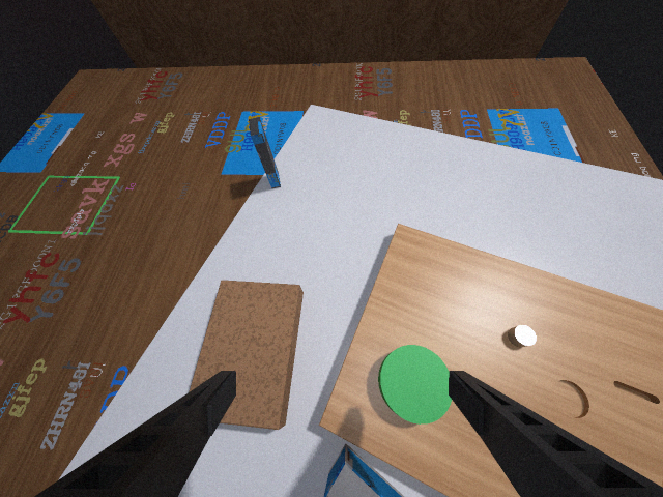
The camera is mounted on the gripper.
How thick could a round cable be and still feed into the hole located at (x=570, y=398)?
~2.0 cm

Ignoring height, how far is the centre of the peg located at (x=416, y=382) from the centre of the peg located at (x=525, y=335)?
~7.8 cm

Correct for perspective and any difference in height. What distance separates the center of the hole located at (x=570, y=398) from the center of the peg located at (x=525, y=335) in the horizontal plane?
~4.1 cm

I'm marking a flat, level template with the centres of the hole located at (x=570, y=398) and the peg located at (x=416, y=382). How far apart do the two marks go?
~9.4 cm

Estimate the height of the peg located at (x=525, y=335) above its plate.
~0.9 cm

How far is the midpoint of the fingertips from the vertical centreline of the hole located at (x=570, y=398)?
~13.6 cm

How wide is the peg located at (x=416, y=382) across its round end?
~4.2 cm

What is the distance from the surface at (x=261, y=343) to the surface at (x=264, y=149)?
~15.6 cm

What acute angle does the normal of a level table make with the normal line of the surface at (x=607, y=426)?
~0°

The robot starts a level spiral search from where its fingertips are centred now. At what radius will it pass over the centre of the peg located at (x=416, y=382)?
~4.2 cm

